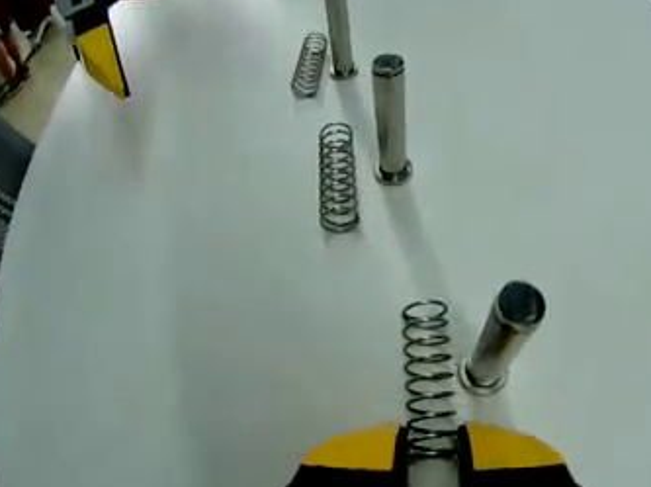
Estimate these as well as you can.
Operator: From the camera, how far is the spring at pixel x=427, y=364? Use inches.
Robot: Roughly 5.1 inches
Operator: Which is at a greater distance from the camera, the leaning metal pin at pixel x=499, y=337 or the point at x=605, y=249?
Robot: The point at x=605, y=249
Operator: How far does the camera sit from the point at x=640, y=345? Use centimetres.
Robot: Roughly 11.5 centimetres
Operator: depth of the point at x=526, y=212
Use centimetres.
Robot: Roughly 15.5 centimetres
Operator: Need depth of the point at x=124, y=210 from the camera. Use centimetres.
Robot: Roughly 19.8 centimetres
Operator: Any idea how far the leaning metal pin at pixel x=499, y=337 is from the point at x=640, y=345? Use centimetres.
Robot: Roughly 8.1 centimetres
